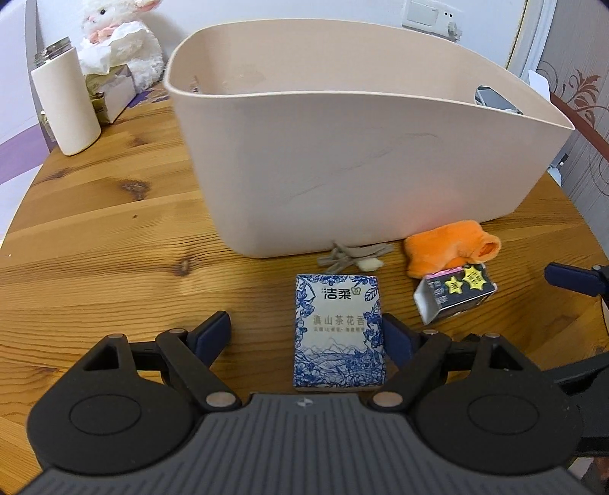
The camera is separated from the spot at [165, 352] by 7.9 centimeters.
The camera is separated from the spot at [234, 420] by 5.2 centimeters.
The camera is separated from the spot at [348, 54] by 24.3 centimeters.
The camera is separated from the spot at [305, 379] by 12.0 centimeters.
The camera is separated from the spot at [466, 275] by 15.8 centimeters.
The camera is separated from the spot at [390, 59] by 25.3 centimeters.
